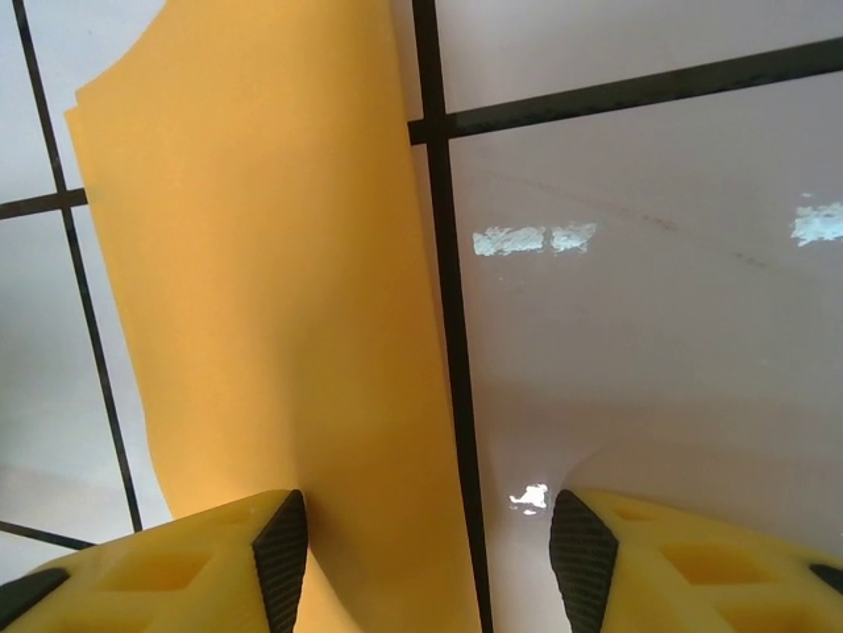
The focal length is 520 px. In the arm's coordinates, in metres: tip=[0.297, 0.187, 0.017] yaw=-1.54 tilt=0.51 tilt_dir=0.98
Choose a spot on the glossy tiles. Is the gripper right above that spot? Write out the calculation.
Glossy tiles: pixel (534, 239)
Going straight down, the gripper lands at: (444, 499)
Offset right in the image ≈ 0.017 m
Offset up in the image ≈ 0.049 m
Image right, in the arm's axes = (cos(yaw), sin(yaw)) = (cos(-1.54), sin(-1.54)) = (0.031, -1.000)
Image up, in the arm's axes = (-sin(yaw), cos(yaw)) = (1.000, 0.031)
Move = offset right × image right + offset up × image up = 0.017 × (0.031, -1.000) + 0.049 × (1.000, 0.031) = (0.050, -0.015) m
New position = tip + move = (0.297, 0.187) + (0.050, -0.015) = (0.347, 0.172) m
Length of the move = √(0.050² + (-0.015)²) = 0.052 m
Lined up (within 0.02 m)? 0.052 ≥ 0.02, so no
